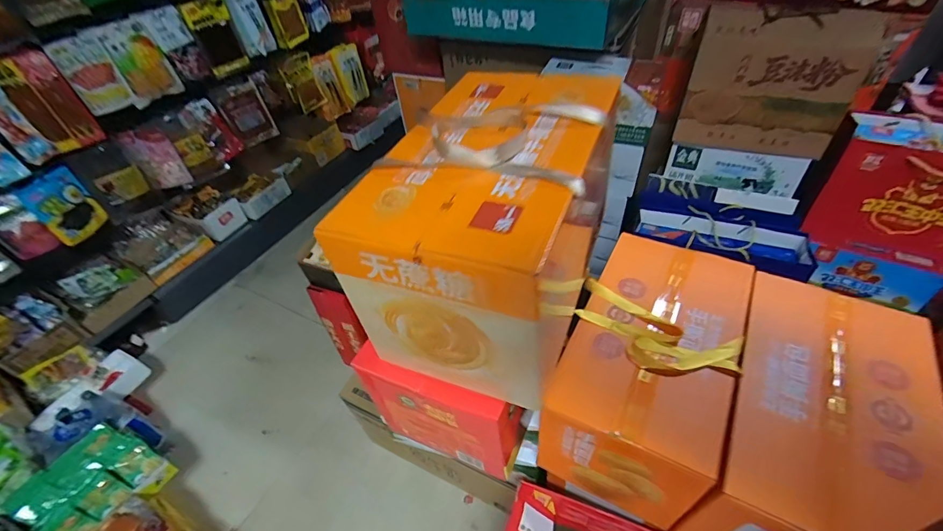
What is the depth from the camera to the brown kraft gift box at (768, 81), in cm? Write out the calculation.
Opposite edges: (673, 141), (887, 16)
True span across the view: about 51.1 cm
Span in the image = sqrt((887 - 673)^2 + (141 - 16)^2) = 248 px
Focal length: about 420 px
Distance = focal length * true span / span in the image = 420 * 51.1 / 248 = 86.5 cm
